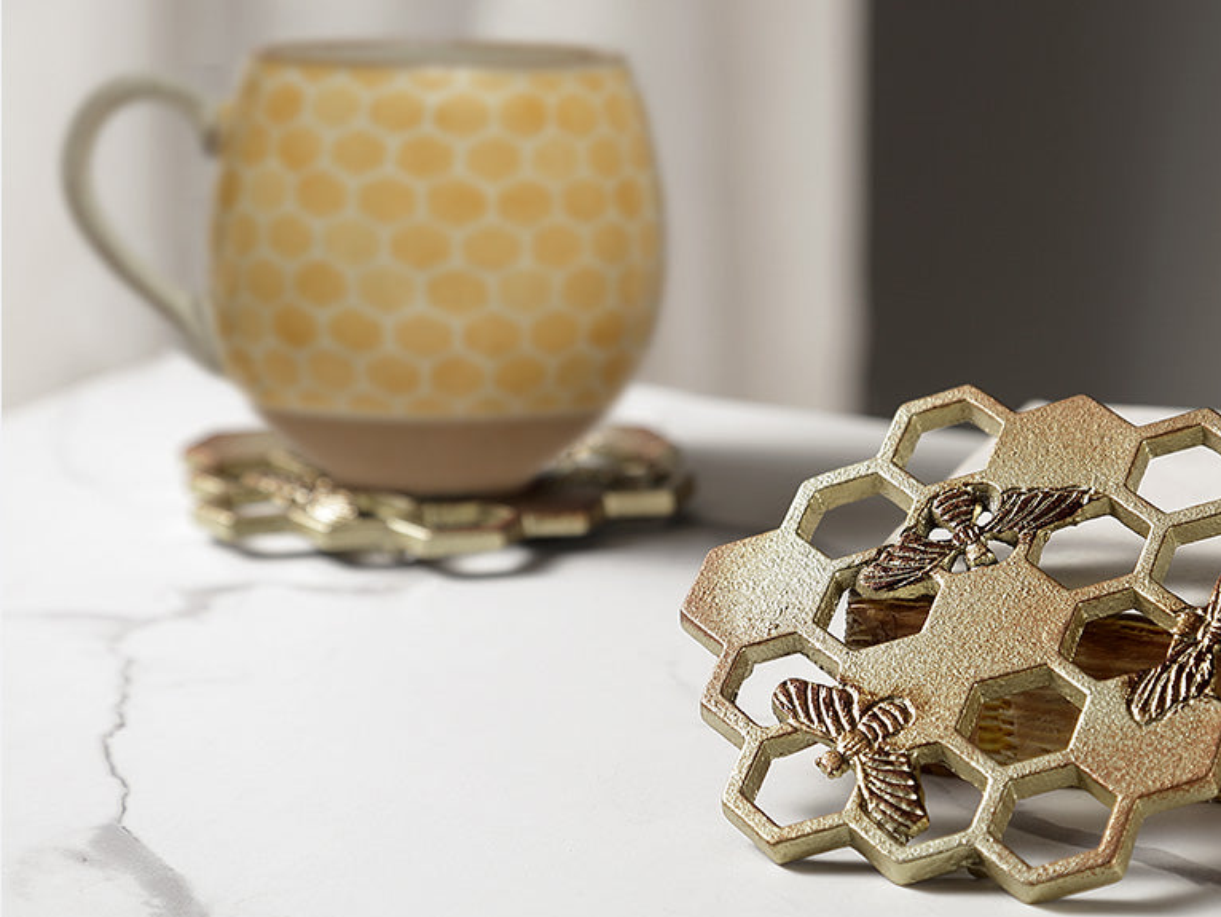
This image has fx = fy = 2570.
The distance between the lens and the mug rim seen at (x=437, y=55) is 57.4 cm.
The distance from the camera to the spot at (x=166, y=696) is 48.8 cm.
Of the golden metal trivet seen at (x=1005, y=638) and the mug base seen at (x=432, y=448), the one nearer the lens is the golden metal trivet.
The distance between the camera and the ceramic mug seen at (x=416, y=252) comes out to 53.8 cm.
